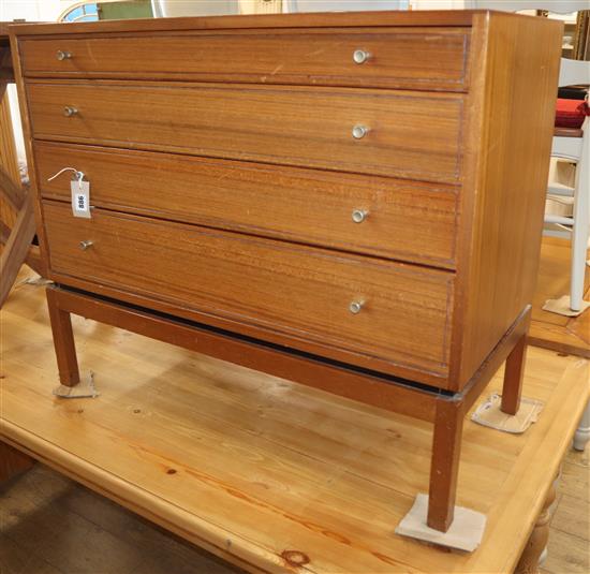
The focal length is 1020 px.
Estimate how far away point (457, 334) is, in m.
1.523
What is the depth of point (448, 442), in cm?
158.8
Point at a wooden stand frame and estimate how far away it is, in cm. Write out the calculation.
Pixel: (312, 376)
Edges: (50, 311), (514, 410)
Size in the image = √((514 - 50)² + (410 - 311)²) = 474 px
Physical size ≈ 79.9 cm
Depth = focal length · physical size / size in the image = 1020 · 79.9 / 474 = 171.9 cm
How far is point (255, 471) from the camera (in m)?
1.855
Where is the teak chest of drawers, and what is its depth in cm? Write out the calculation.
Pixel: (303, 196)
Edges: (28, 132), (539, 248)
Size in the image = √((539 - 28)² + (248 - 132)²) = 524 px
Physical size ≈ 83.8 cm
Depth = focal length · physical size / size in the image = 1020 · 83.8 / 524 = 163.1 cm
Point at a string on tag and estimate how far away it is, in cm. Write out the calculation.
Pixel: (69, 170)
Edges: (48, 177), (83, 175)
Size in the image = √((83 - 48)² + (177 - 175)²) = 35 px
Physical size ≈ 6.4 cm
Depth = focal length · physical size / size in the image = 1020 · 6.4 / 35 = 186.5 cm
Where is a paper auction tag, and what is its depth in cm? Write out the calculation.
Pixel: (80, 197)
Edges: (79, 174), (83, 217)
Size in the image = √((83 - 79)² + (217 - 174)²) = 43 px
Physical size ≈ 8.0 cm
Depth = focal length · physical size / size in the image = 1020 · 8.0 / 43 = 189.8 cm
